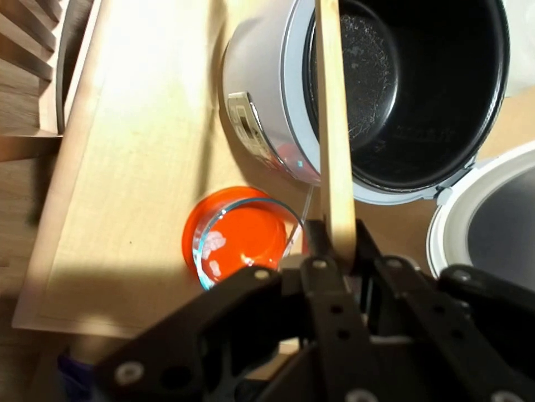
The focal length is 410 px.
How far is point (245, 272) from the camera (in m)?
0.12
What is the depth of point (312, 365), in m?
0.09
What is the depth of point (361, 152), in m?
0.55
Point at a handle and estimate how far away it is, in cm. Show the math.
Pixel: (336, 122)
Edge pixels: (319, 132), (348, 130)
Size in the image = √((348 - 319)² + (132 - 130)²) = 29 px
Actual size ≈ 1.2 cm
Distance = focal length · actual size / size in the image = 410 · 1.2 / 29 = 17.0 cm
